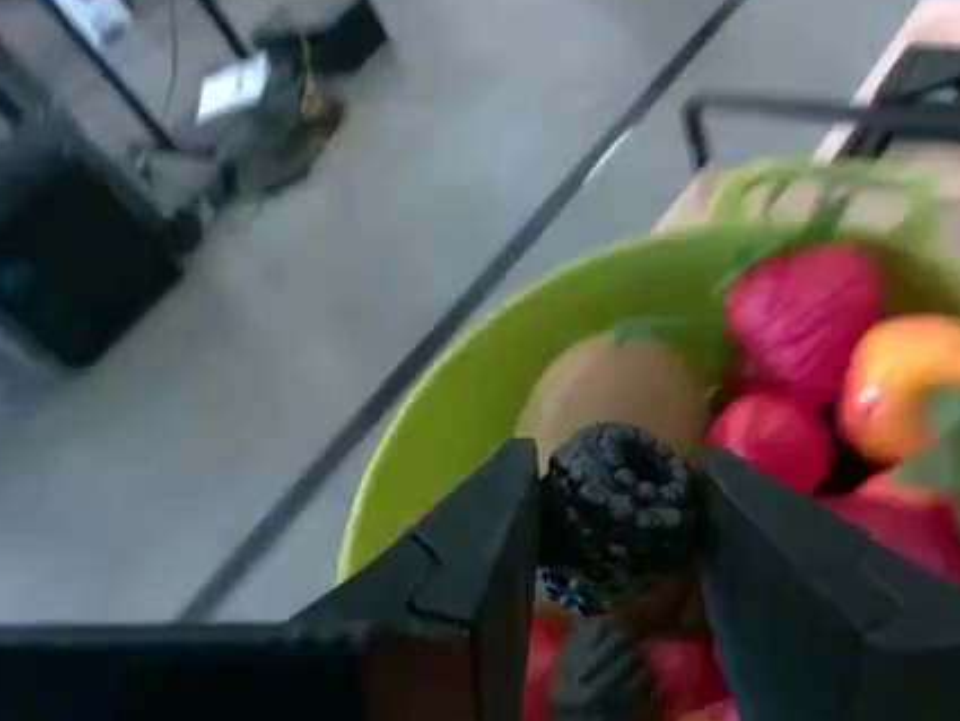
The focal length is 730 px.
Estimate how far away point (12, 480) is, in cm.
208.6
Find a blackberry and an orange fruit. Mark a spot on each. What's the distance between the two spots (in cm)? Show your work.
Blackberry: at (620, 487), depth ~ 9.3 cm
Orange fruit: at (920, 351), depth ~ 14.4 cm
Gap across the image ~ 6.7 cm
Depth gap = 14.4 - 9.3 = 5.1 cm
Distance = sqrt(gap across the image**2 + depth gap**2) = sqrt(6.7**2 + 5.1**2) = 8.4 cm
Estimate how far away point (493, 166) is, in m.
2.296
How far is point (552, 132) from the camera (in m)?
2.308
